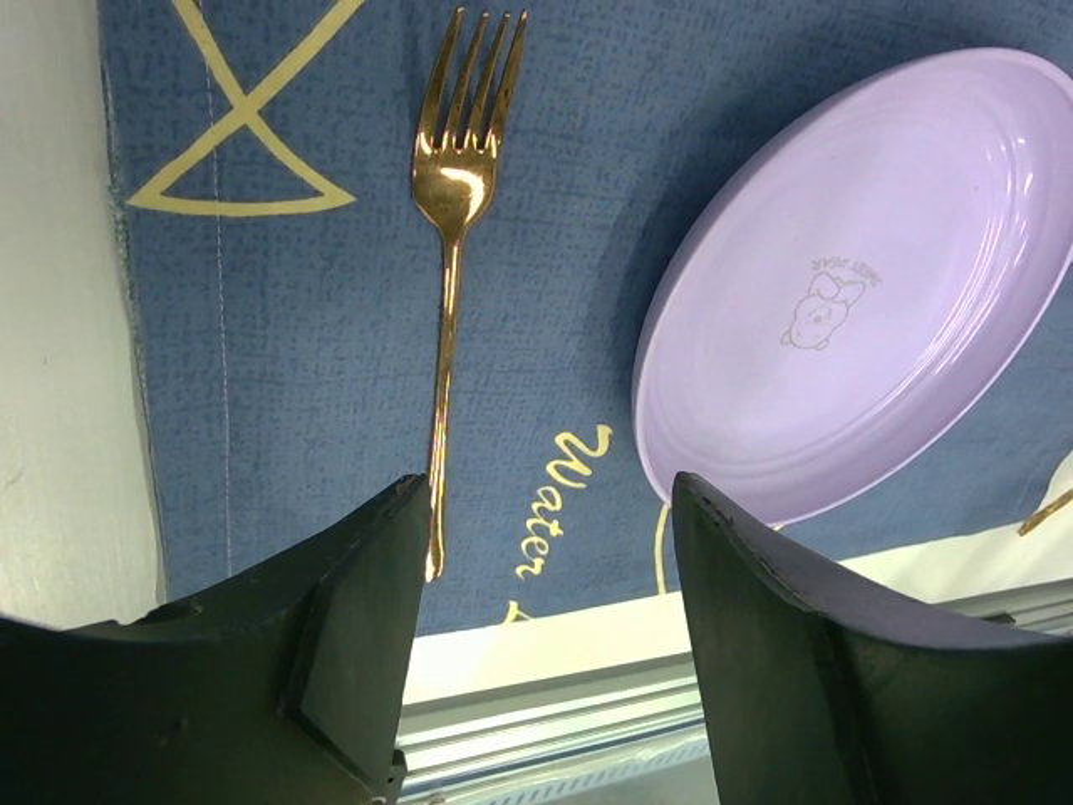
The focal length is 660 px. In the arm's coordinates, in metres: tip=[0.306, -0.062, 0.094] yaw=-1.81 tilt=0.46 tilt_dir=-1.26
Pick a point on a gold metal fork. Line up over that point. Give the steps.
Gold metal fork: pixel (456, 160)
Where the gripper would land: (456, 330)
Gap right in the image ≈ 0.004 m
Gap up in the image ≈ 0.054 m
Image right, in the arm's axes = (cos(yaw), sin(yaw)) = (cos(-1.81), sin(-1.81)) = (-0.237, -0.972)
Image up, in the arm's axes = (-sin(yaw), cos(yaw)) = (0.972, -0.237)
Move = gap right × image right + gap up × image up = 0.004 × (-0.237, -0.972) + 0.054 × (0.972, -0.237) = (0.052, -0.017) m
Goal = tip + move = (0.306, -0.062) + (0.052, -0.017) = (0.358, -0.079) m
Length of the move = √(0.052² + (-0.017)²) = 0.055 m
Already lined up (within 0.02 m)? 0.055 ≥ 0.02, so no
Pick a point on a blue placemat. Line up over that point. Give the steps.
Blue placemat: pixel (280, 250)
Where the gripper would land: (456, 330)
Gap right in the image ≈ -0.045 m
Gap up in the image ≈ 0.035 m
Image right, in the arm's axes = (cos(yaw), sin(yaw)) = (cos(-1.81), sin(-1.81)) = (-0.237, -0.972)
Image up, in the arm's axes = (-sin(yaw), cos(yaw)) = (0.972, -0.237)
Move = gap right × image right + gap up × image up = -0.045 × (-0.237, -0.972) + 0.035 × (0.972, -0.237) = (0.045, 0.035) m
Goal = tip + move = (0.306, -0.062) + (0.045, 0.035) = (0.351, -0.027) m
Length of the move = √(0.045² + 0.035²) = 0.057 m
Already lined up (within 0.02 m)? 0.057 ≥ 0.02, so no
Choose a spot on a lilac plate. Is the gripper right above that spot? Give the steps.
Lilac plate: pixel (874, 267)
Where the gripper would land: (456, 330)
Gap right in the image ≈ 0.171 m
Gap up in the image ≈ -0.009 m, ignoring height (the point only appears above the landing spot because of the viewpoint)
Image right, in the arm's axes = (cos(yaw), sin(yaw)) = (cos(-1.81), sin(-1.81)) = (-0.237, -0.972)
Image up, in the arm's axes = (-sin(yaw), cos(yaw)) = (0.972, -0.237)
Move = gap right × image right + gap up × image up = 0.171 × (-0.237, -0.972) + (-0.009) × (0.972, -0.237) = (-0.049, -0.164) m
Goal = tip + move = (0.306, -0.062) + (-0.049, -0.164) = (0.257, -0.226) m
Length of the move = √((-0.049)² + (-0.164)²) = 0.171 m
Lined up (within 0.02 m)? 0.171 ≥ 0.02, so no
